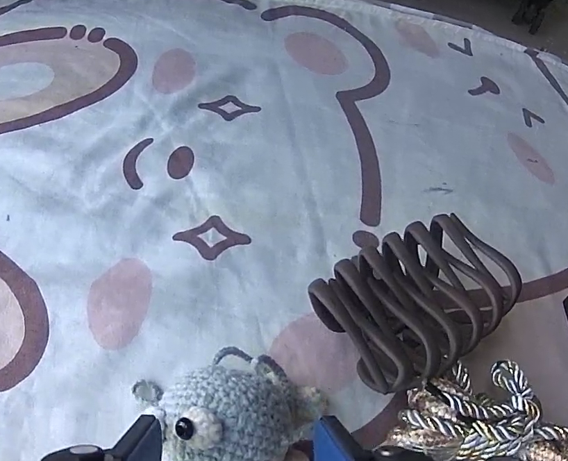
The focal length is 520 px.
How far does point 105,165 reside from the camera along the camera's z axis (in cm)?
27.6

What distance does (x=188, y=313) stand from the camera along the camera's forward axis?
23.2 cm

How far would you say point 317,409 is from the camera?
0.202m

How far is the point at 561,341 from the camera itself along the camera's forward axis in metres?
0.268

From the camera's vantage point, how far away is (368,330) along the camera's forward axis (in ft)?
0.645

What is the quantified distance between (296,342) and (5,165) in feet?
0.626

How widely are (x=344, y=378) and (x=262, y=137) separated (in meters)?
0.151

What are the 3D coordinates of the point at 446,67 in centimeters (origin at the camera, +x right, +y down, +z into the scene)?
(13.4, -13.6, 39.7)

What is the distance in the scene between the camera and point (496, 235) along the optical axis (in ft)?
0.988

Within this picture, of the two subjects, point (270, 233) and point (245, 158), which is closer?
point (270, 233)

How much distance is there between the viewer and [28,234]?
243 millimetres

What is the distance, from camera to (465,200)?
312 mm

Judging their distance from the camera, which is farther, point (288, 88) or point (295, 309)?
point (288, 88)

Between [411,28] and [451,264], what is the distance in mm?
264

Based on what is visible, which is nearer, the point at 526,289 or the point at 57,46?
the point at 526,289

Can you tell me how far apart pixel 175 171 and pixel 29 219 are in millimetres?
83

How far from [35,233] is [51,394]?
0.285 feet

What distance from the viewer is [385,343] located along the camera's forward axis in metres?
0.193

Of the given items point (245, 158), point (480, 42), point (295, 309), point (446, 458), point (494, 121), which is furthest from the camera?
point (480, 42)

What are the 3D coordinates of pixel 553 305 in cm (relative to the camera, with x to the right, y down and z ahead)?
(16.3, 4.0, 28.1)

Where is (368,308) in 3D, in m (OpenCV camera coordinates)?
(0.034, 0.031, 0.203)

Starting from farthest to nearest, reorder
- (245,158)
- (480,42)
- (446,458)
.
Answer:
(480,42)
(245,158)
(446,458)

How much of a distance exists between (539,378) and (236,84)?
0.256 metres
